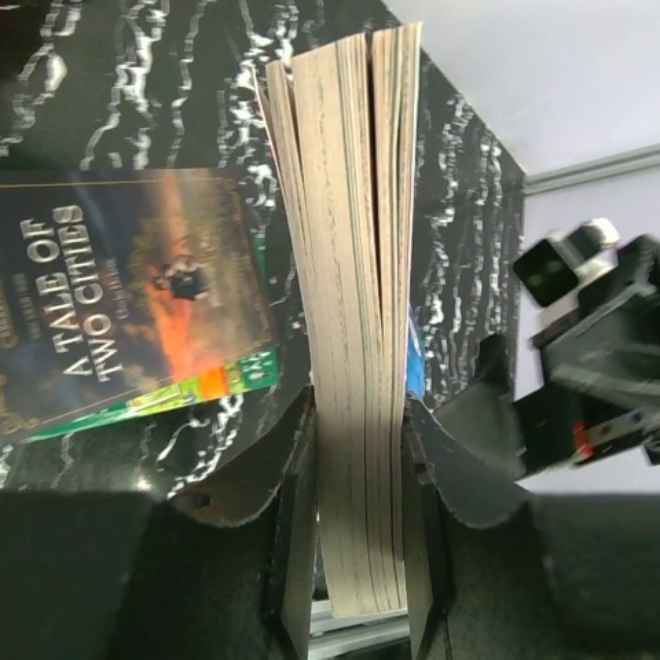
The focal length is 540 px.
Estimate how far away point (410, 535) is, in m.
0.11
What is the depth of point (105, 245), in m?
0.34
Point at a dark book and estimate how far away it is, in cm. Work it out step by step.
Position in the image: (92, 289)
Edge pixels: (69, 174), (126, 401)
Apparent size = sqrt((126 - 69)**2 + (401 - 174)**2) = 234 px
Actual size ~ 14.3 cm
Depth = focal length * actual size / apparent size = 540 * 14.3 / 234 = 33.0 cm
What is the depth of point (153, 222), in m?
0.36
